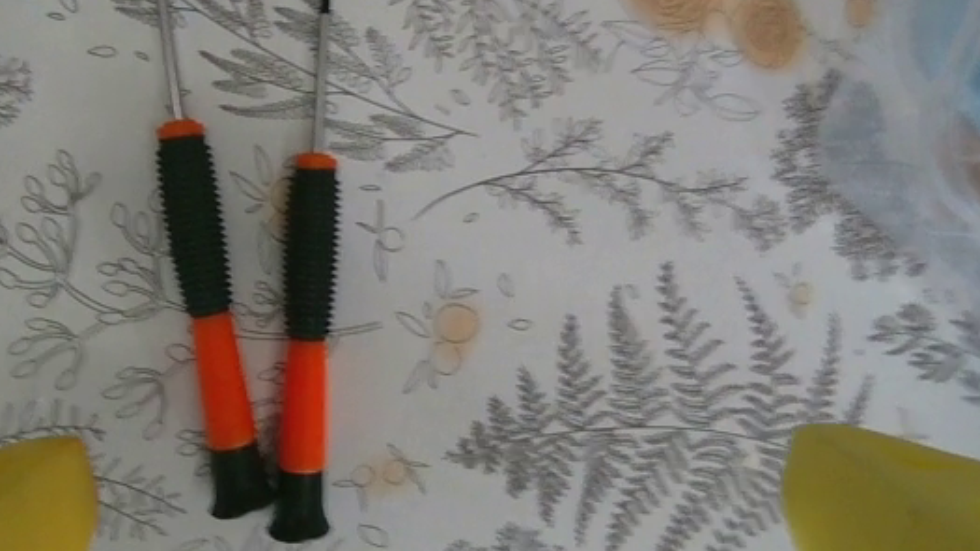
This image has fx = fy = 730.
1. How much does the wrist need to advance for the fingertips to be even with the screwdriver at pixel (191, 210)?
83 mm from the fingertips.
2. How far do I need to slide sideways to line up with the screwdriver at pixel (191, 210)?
For the screwdriver at pixel (191, 210): 57 mm to the left.
